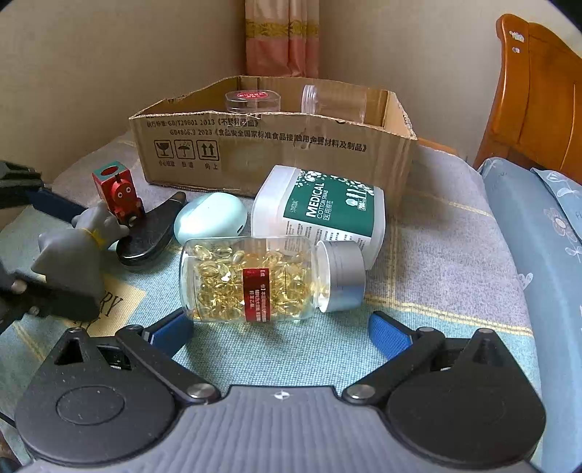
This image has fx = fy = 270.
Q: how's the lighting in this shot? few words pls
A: Soft, even indoor light
Q: Estimate depth: point (x=487, y=120). Round it.
A: ~0.78m
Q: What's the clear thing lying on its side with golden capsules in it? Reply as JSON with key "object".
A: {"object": "bottle"}
Q: does the camera sit more than 0.39m from the open-topped brown cardboard box @ (x=276, y=146)
A: Nope
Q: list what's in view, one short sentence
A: A cardboard box with containers in it, a white bottle with a green label, a clear bottle of capsules, a pale blue egg-shaped item, a glossy black oval item, a small red item, a grey item by the gripper, a striped cloth and a wooden chair.
